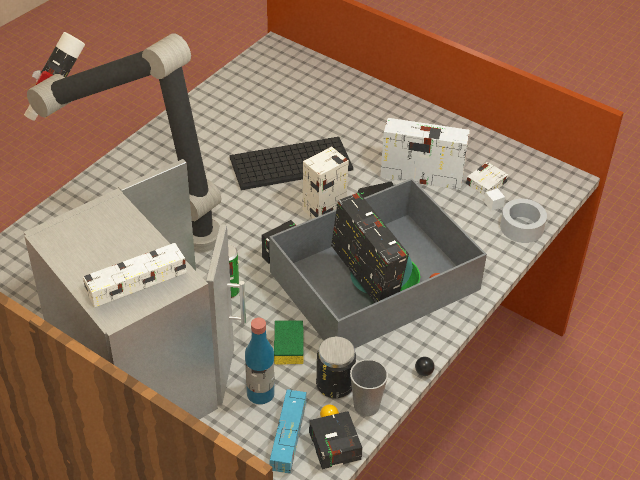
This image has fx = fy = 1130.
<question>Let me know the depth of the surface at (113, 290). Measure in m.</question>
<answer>2.07 m</answer>
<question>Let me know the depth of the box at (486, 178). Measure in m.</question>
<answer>2.89 m</answer>
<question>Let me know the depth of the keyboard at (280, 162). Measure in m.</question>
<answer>2.94 m</answer>
